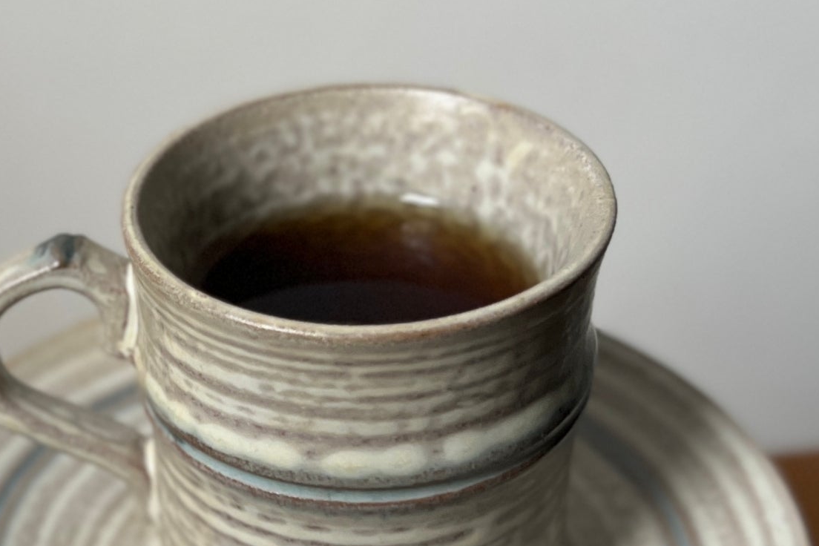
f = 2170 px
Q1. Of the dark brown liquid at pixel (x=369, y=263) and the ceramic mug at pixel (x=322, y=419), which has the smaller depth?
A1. The ceramic mug.

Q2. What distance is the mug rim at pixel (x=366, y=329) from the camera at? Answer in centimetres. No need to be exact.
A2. 31 centimetres.

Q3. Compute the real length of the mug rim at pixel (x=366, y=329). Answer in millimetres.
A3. 71 millimetres.

